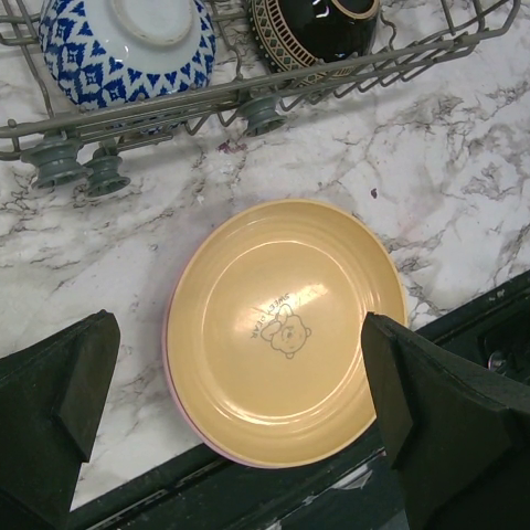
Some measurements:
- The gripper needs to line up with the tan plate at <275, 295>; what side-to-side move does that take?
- 2.0 cm to the right
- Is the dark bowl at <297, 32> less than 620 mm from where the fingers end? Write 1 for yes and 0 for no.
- 1
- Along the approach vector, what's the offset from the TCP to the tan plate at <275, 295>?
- 12.2 cm
